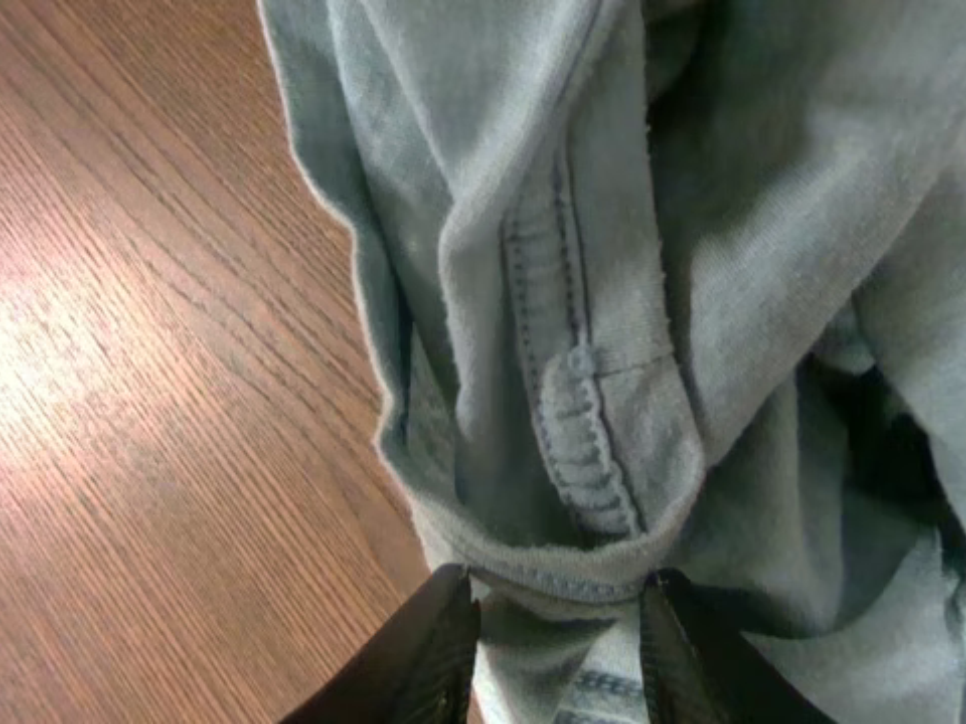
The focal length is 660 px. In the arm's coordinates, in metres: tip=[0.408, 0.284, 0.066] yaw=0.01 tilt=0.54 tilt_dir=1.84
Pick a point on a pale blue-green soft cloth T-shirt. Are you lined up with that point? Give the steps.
Pale blue-green soft cloth T-shirt: pixel (783, 238)
Where the gripper would land: (554, 600)
Gap right in the picture ≈ 0.029 m
Gap up in the picture ≈ 0.048 m
Picture right, in the arm's axes = (cos(yaw), sin(yaw)) = (cos(0.01), sin(0.01)) = (1.000, 0.010)
Picture up, in the arm's axes = (-sin(yaw), cos(yaw)) = (-0.010, 1.000)
Move = gap right * picture right + gap up * picture up = 0.029 * (1.000, 0.010) + 0.048 * (-0.010, 1.000) = (0.029, 0.048) m
Goal = tip + move = (0.408, 0.284) + (0.029, 0.048) = (0.437, 0.332) m
Distance to move = sqrt(0.029^2 + 0.048^2) = 0.056 m
Lined up (within 0.02 m)? 0.056 >= 0.02, so no
